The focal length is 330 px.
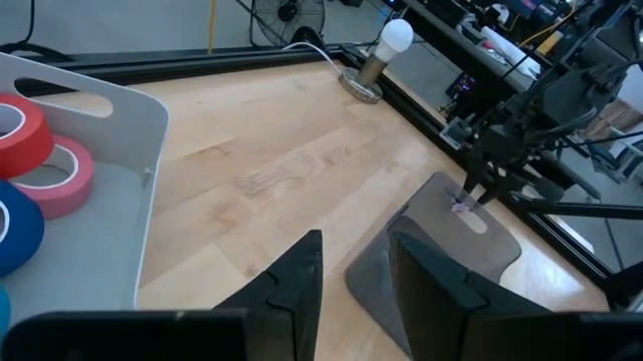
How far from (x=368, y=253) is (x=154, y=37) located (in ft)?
6.903

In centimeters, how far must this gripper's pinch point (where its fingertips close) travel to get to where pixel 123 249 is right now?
21.1

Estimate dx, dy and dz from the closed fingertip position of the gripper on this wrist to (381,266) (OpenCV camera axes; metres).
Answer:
(0.055, 0.074, 0.259)

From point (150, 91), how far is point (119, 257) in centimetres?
21.1

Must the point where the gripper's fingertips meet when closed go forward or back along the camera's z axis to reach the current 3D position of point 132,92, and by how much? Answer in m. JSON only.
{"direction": "forward", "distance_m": 0.135}

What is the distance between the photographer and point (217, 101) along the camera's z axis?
1.370 ft

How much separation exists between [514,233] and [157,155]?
1.973 feet

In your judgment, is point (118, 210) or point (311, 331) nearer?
point (311, 331)

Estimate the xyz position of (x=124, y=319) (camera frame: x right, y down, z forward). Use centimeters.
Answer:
(-2.2, 1.5, 3.5)

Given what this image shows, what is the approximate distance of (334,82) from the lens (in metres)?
0.635

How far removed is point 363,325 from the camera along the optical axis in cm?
30.7

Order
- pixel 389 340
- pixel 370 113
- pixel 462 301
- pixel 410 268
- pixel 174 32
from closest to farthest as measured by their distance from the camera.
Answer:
pixel 462 301 → pixel 410 268 → pixel 389 340 → pixel 370 113 → pixel 174 32

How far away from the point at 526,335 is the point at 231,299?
0.163 feet

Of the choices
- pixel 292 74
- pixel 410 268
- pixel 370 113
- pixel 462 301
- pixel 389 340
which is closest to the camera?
pixel 462 301

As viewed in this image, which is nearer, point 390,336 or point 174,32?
point 390,336

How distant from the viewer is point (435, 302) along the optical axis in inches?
2.82

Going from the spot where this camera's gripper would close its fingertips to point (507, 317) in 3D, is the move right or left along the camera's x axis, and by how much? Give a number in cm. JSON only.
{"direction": "right", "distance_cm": 1.8}

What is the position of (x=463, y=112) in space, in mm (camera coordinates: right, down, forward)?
(389, -199, 905)

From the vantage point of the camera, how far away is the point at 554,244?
637 mm

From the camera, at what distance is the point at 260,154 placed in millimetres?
392

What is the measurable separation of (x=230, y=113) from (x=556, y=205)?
0.619 metres

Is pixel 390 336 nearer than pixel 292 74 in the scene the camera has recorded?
Yes

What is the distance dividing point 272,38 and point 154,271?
2.639m

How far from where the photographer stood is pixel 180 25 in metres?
2.156

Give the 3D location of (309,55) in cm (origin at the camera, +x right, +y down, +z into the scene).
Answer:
(-2.8, -25.1, 63.4)

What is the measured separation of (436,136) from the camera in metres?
0.680

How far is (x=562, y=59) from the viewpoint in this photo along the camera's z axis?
1.362ft
